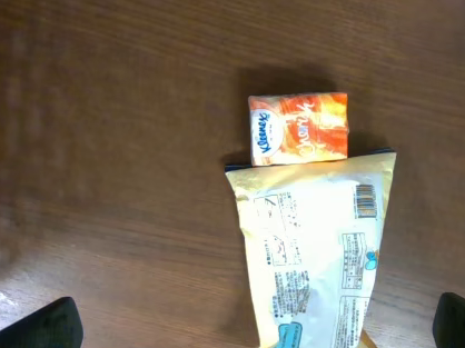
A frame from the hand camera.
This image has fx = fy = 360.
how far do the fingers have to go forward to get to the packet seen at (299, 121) 19.3 cm
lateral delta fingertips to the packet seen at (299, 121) 3.0 cm to the right
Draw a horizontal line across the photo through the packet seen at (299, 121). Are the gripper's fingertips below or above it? below
